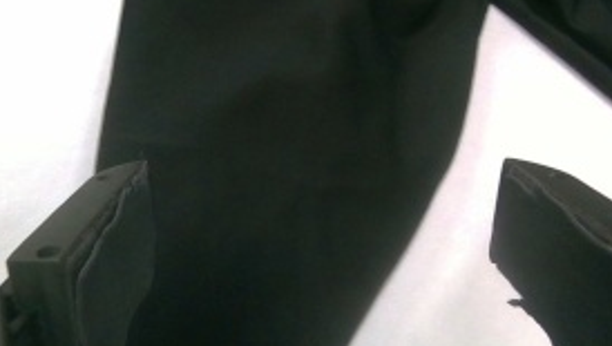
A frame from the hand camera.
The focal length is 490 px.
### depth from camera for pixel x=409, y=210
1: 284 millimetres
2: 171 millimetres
2

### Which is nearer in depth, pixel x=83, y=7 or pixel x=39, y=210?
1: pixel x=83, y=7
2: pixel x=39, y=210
2

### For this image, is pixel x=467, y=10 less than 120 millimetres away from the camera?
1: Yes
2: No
2

